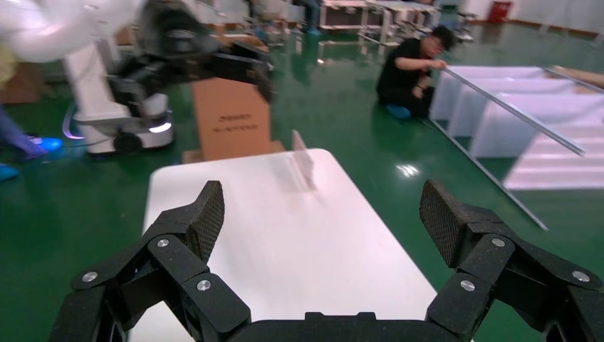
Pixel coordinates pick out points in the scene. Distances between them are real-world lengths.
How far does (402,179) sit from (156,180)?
1.521m

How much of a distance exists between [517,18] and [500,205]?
16.164 feet

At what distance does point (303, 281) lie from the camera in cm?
63.1

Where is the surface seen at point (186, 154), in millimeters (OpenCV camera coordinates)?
(-779, -133, 2067)

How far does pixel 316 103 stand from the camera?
9.667 feet

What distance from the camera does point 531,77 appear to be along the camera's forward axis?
2302 mm

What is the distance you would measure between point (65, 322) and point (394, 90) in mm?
2897

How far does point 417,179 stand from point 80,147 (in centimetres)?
237.9

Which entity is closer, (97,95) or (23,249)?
(23,249)

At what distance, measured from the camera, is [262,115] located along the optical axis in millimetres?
1681

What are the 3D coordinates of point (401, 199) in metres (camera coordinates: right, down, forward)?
(0.577, 0.147, 1.838)

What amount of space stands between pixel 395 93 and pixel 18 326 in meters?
2.751

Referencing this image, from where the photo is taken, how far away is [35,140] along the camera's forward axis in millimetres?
2170

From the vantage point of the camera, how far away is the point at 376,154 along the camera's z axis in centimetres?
221.9

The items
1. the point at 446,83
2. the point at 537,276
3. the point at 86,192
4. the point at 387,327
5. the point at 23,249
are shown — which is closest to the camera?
the point at 387,327

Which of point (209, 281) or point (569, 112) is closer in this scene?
point (209, 281)

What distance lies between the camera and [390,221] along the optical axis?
66.82 inches

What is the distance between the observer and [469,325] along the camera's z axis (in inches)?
2.72

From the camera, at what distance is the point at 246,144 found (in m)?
1.743

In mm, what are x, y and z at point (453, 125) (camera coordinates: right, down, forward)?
(1141, -376, 2362)

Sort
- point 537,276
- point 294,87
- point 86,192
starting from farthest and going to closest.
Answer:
point 294,87, point 86,192, point 537,276

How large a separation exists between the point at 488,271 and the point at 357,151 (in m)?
2.209
